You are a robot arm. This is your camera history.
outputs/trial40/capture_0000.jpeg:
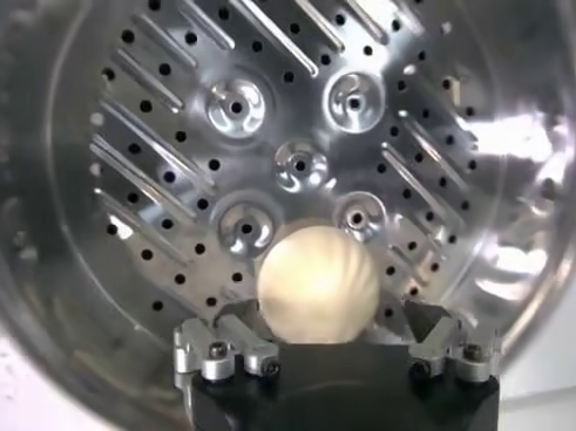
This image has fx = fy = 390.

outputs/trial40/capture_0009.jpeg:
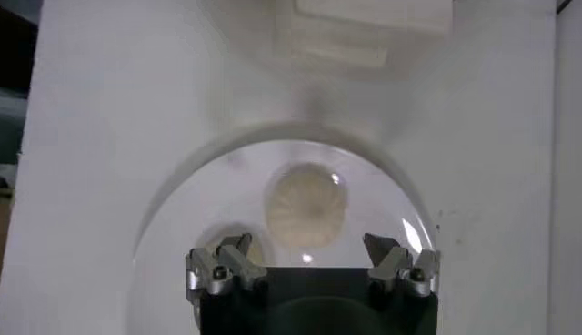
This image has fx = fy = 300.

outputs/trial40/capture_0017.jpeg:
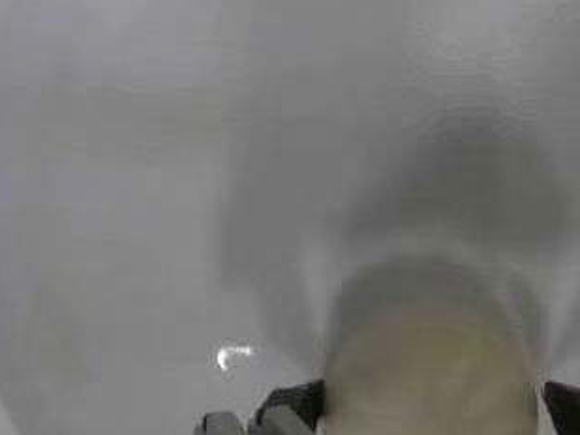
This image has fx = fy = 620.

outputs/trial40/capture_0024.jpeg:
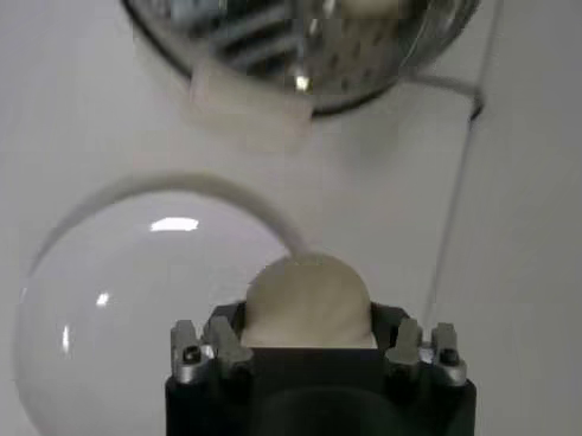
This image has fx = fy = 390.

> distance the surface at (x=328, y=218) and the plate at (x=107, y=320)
283mm
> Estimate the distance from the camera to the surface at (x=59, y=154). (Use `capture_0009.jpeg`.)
292mm
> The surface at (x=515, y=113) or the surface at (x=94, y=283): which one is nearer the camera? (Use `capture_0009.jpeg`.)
the surface at (x=94, y=283)
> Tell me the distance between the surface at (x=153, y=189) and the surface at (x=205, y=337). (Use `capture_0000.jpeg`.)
126mm
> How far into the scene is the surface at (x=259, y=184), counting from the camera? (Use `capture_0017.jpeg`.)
234mm
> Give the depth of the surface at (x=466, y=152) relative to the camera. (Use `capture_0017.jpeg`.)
227mm
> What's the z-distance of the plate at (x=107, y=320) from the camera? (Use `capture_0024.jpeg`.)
422mm
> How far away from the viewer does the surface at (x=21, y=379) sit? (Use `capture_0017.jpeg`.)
238mm
